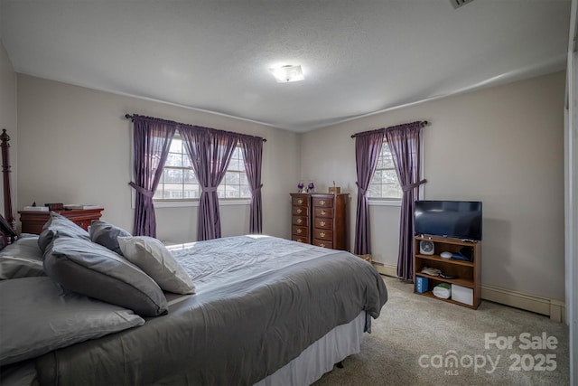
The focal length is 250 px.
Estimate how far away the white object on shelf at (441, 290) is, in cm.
315.0
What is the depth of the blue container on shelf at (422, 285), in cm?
333.4
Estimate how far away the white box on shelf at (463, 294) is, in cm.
298.8
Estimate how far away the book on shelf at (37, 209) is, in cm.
242.1
